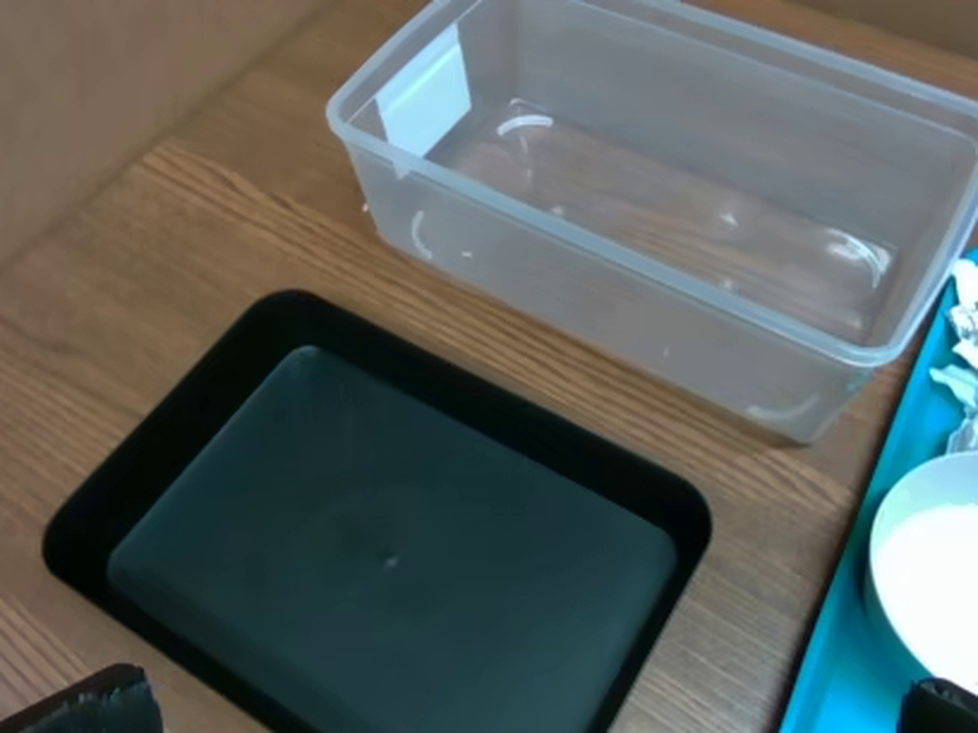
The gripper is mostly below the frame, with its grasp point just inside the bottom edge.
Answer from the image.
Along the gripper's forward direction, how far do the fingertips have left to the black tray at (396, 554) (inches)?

about 10 in

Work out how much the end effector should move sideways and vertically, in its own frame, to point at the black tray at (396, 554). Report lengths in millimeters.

left: 67 mm, then down: 155 mm

